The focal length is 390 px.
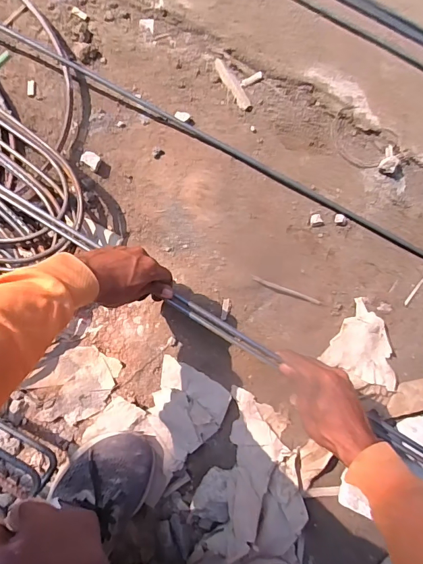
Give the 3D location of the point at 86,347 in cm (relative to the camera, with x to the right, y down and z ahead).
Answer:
(-18.6, 10.0, 55.7)

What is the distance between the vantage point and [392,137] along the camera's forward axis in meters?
0.68

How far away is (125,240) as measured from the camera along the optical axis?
1.958ft

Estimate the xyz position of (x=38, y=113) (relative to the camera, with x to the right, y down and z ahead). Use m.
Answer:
(-0.273, -0.260, 0.629)

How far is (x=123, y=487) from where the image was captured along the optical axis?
0.48 meters

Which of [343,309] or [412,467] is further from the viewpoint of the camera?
[343,309]

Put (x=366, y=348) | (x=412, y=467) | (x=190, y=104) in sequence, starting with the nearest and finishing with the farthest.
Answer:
(x=412, y=467), (x=366, y=348), (x=190, y=104)

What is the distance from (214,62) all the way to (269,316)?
16.85 inches

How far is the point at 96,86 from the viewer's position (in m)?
0.65

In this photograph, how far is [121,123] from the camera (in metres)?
0.65

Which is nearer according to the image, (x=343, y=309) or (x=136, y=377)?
(x=136, y=377)

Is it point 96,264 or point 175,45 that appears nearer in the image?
point 96,264

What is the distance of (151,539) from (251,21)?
2.685 ft

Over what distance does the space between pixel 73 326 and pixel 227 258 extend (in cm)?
25.2

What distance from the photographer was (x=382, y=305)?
63.2 cm

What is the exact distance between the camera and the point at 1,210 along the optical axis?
551mm

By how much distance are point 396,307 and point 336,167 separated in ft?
0.81

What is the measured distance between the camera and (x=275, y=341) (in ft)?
1.96

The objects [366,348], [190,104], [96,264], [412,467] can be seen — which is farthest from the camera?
[190,104]

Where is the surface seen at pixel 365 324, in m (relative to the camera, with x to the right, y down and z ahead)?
(0.235, 0.069, 0.610)

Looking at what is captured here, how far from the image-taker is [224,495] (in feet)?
1.68

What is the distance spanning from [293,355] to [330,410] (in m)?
0.08

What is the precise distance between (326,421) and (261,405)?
0.15m
